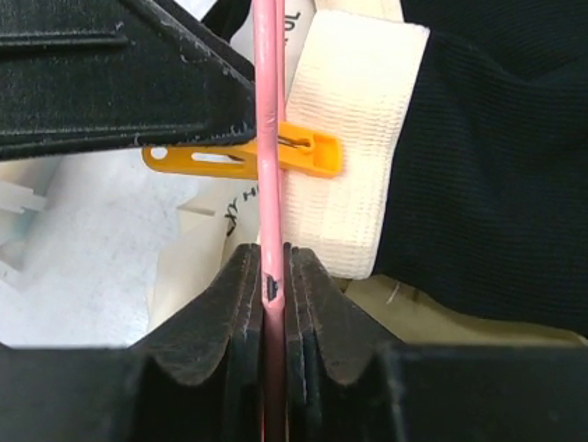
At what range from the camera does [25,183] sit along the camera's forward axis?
1.191ft

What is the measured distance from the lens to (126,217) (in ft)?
1.206

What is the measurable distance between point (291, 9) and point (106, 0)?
122mm

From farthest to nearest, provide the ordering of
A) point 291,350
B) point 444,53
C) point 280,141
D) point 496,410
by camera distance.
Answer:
point 444,53 → point 280,141 → point 291,350 → point 496,410

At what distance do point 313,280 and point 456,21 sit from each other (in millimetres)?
128

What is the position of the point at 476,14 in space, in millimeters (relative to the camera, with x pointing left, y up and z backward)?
(-65, 73, -190)

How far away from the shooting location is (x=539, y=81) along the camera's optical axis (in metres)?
0.164

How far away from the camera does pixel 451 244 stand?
164 millimetres

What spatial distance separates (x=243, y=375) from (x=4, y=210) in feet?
1.074

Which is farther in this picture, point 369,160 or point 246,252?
point 369,160

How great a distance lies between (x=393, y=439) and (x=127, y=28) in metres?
0.111

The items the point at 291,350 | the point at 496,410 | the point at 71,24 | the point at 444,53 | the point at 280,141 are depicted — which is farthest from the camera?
the point at 444,53

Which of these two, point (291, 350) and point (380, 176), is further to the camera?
point (380, 176)

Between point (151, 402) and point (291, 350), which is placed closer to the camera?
point (151, 402)

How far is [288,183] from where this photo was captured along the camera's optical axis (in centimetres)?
16.4

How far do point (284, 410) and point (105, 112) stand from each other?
2.96 inches

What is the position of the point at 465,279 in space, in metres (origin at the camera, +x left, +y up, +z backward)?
(-0.050, -0.017, -0.164)

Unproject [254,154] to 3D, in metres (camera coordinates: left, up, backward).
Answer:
(0.010, 0.018, -0.146)

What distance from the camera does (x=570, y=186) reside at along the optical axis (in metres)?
0.156

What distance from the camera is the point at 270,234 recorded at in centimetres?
10.6

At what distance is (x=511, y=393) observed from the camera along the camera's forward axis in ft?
0.107

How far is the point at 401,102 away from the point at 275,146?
0.225ft

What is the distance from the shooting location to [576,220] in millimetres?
154
